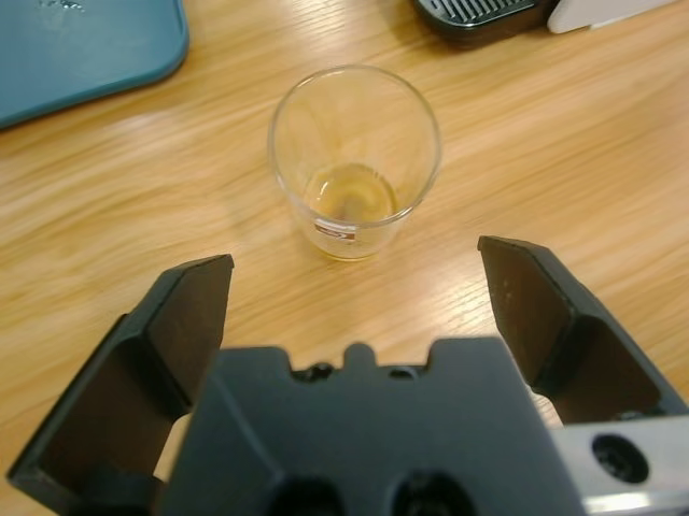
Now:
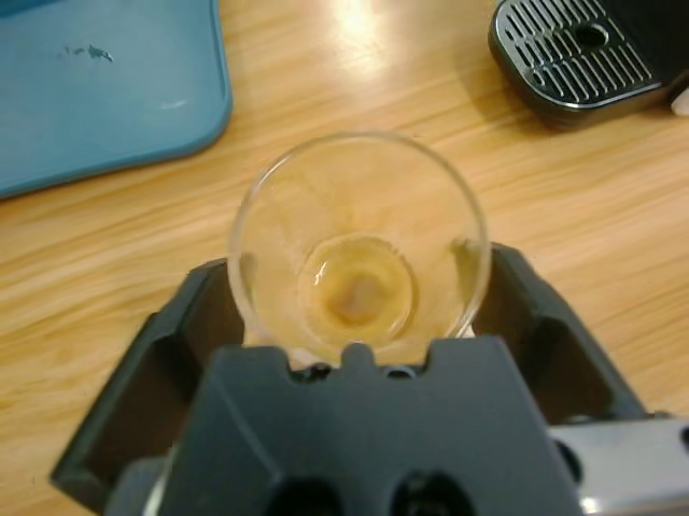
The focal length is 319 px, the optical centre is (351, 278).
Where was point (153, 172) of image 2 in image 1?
[126, 98]
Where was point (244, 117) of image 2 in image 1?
[201, 49]
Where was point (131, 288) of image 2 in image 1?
[120, 193]
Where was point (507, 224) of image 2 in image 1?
hidden
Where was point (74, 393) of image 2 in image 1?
[82, 278]
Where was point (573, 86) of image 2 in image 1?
[462, 9]
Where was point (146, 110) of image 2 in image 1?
[115, 47]
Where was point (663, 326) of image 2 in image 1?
[540, 194]
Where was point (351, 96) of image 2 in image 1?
[290, 27]
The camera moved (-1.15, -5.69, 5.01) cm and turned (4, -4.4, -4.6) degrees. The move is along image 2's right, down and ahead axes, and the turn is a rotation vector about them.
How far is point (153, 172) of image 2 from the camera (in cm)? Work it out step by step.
Same point in image 1: (126, 98)
Lens distortion: small
With the camera's turn undone = (126, 98) rotated by (-4, 4.4, 4.6) degrees = (181, 119)
Disparity in y = 119 − 172 = -53 px
Pixels from centre = 119 − 278 = -159 px
Depth = (focal length × move down − pixels from centre × move ahead) ÷ disparity = (319 × (-5.69) − (-159) × 5.01) ÷ (-53) = (-1815.11 − (-796.59)) ÷ (-53) = -1018.52 ÷ (-53) = 19.2 cm
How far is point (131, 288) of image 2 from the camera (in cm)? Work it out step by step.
Same point in image 1: (120, 193)
Lens distortion: small
With the camera's turn undone = (120, 193) rotated by (-4, 4.4, 4.6) degrees = (165, 204)
Disparity in y = 204 − 288 = -84 px
Pixels from centre = 204 − 278 = -74 px
Depth = (focal length × move down − pixels from centre × move ahead) ÷ disparity = (319 × (-5.69) − (-74) × 5.01) ÷ (-84) = (-1815.11 − (-370.74)) ÷ (-84) = -1444.37 ÷ (-84) = 17.2 cm
